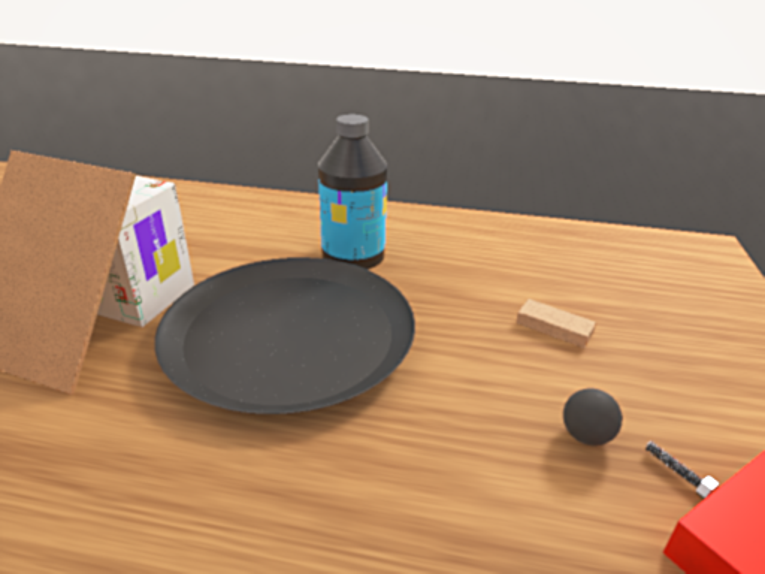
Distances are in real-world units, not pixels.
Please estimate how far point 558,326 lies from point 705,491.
Approx. 7 inches.
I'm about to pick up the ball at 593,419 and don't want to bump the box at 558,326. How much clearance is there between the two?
Approx. 3 inches.
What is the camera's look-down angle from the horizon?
Approx. 33°.
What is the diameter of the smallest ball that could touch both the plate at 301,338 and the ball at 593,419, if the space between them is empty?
Approx. 5 inches.
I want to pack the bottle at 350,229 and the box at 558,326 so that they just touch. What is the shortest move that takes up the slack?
Approx. 6 inches.
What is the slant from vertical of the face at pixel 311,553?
Approx. 90°.
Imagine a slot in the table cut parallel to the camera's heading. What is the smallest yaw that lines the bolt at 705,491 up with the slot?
Approx. 35°.
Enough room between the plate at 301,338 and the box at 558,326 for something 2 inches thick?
Yes.
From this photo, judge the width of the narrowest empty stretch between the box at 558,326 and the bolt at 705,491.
Approx. 4 inches.
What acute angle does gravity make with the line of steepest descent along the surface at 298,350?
Approx. 90°.
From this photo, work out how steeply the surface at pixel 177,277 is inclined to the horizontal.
Approx. 90°.
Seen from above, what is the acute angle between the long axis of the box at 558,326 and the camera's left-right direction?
Approx. 34°.
